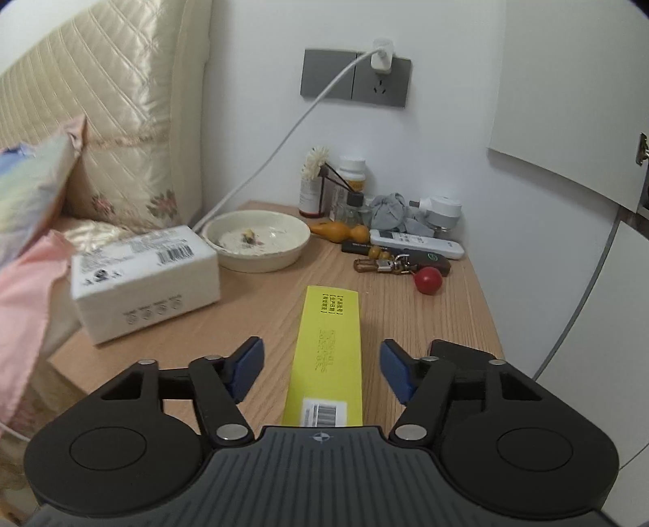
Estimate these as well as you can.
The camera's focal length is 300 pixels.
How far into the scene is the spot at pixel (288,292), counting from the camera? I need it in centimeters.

31.1 centimetres

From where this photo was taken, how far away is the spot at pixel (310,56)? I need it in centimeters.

40.0 centimetres

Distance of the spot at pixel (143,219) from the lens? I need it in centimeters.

46.6 centimetres

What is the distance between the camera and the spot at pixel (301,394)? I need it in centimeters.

14.8 centimetres

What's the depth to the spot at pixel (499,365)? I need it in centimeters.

8.0 centimetres

